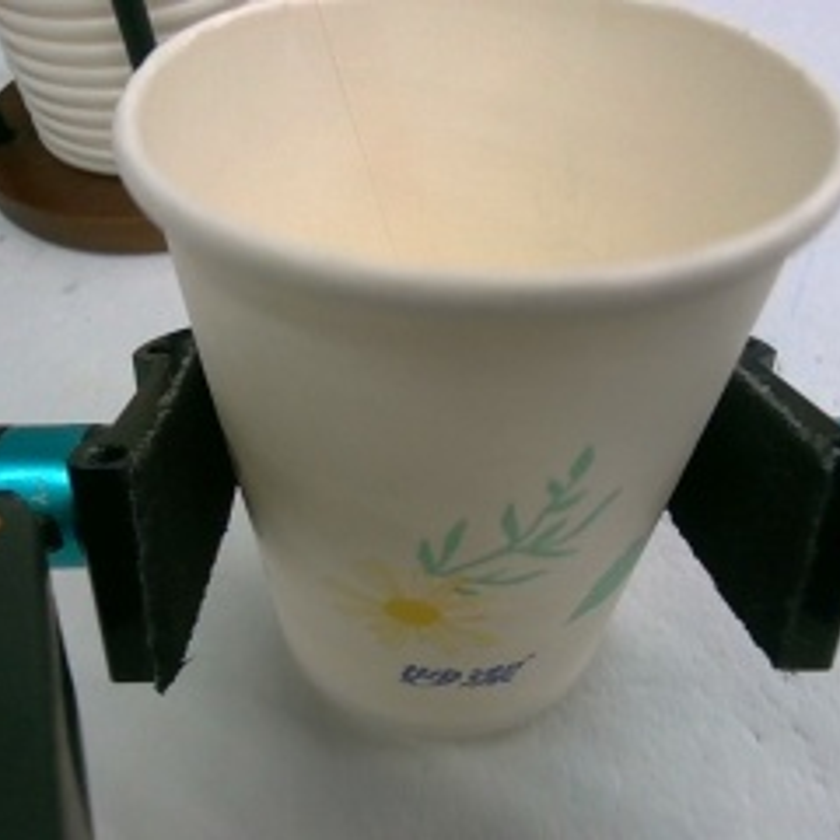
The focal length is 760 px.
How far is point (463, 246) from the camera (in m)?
0.102
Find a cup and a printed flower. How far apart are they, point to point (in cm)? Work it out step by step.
Cup: at (484, 197), depth ≈ 9.9 cm
Printed flower: at (407, 603), depth ≈ 7.8 cm
Offset in the image plane ≈ 4.9 cm
Depth offset = 9.9 - 7.8 = 2.1 cm
Distance = √(offset in the image plane² + depth offset²) = √(4.9² + 2.1²) = 5.3 cm
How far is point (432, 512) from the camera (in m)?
0.066
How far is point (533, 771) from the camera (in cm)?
11.1
